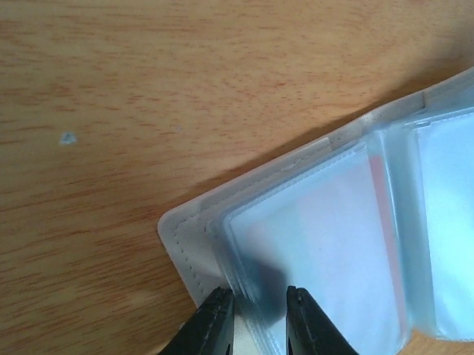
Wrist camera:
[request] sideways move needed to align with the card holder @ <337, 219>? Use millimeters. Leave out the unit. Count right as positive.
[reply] +26
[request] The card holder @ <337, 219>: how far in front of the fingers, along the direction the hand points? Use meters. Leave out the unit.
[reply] 0.021
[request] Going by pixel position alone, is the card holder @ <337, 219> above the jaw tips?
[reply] yes
